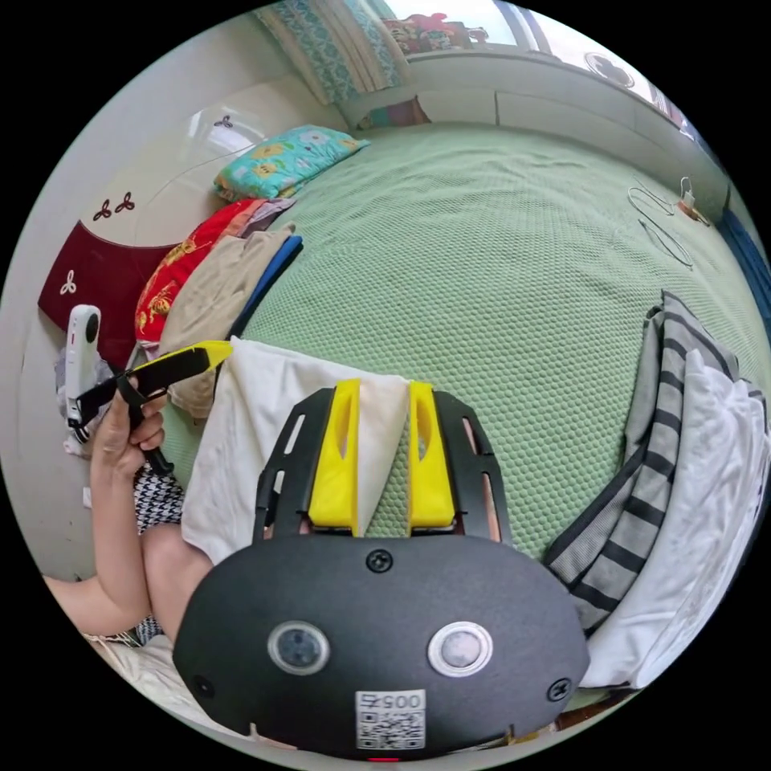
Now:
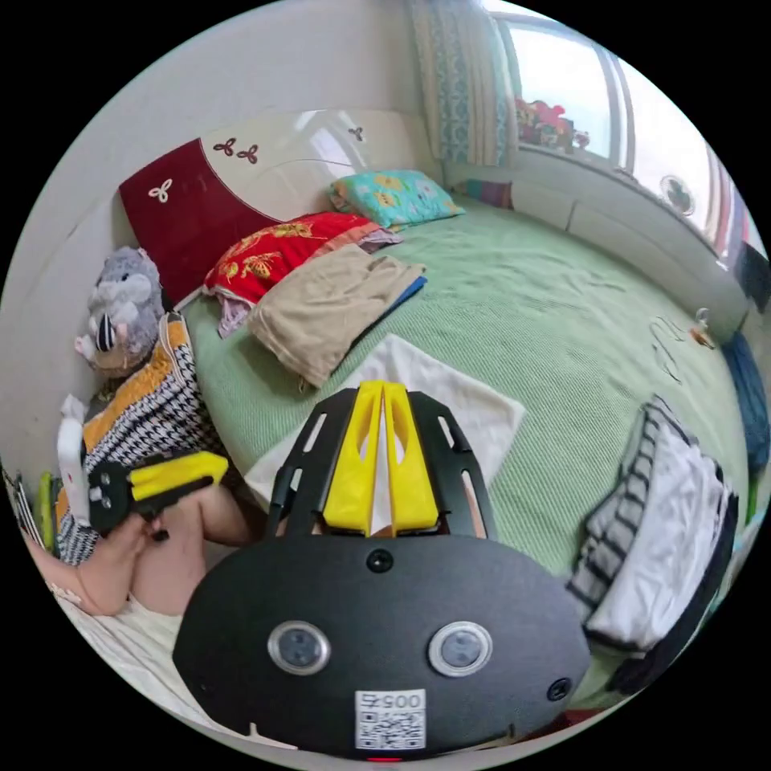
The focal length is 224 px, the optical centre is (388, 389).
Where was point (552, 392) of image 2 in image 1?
[476, 328]
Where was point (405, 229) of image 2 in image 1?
[301, 188]
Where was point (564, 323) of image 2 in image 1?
[492, 216]
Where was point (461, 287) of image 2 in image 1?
[344, 226]
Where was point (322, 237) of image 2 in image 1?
[206, 243]
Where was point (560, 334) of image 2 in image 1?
[486, 233]
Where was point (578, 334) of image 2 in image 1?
[518, 225]
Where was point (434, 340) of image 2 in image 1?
[300, 312]
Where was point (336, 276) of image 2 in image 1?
[208, 284]
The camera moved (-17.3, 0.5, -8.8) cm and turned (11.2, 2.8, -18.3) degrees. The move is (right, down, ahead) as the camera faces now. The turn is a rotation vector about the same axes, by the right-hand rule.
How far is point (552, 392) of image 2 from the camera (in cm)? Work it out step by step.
Match in image 1: (476, 328)
Lens distortion: too large to triangulate
Depth by eye ≈ 28.9 cm
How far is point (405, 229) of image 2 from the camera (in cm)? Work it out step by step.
Match in image 1: (301, 188)
Lens distortion: too large to triangulate
Depth by eye ≈ 72.0 cm
